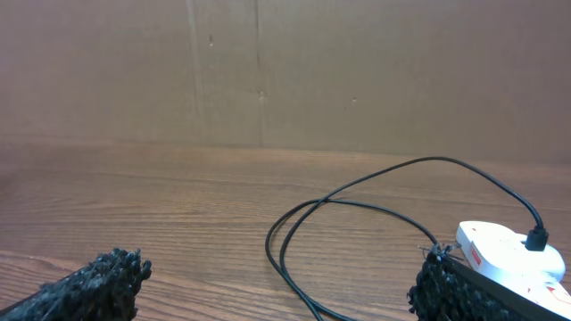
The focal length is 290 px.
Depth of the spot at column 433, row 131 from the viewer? 57.5cm
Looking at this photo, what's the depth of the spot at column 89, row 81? 67.1cm
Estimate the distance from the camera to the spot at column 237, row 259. 34.7cm
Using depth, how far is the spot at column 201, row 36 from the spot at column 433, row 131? 50.4cm
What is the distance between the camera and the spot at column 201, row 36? 58.4cm
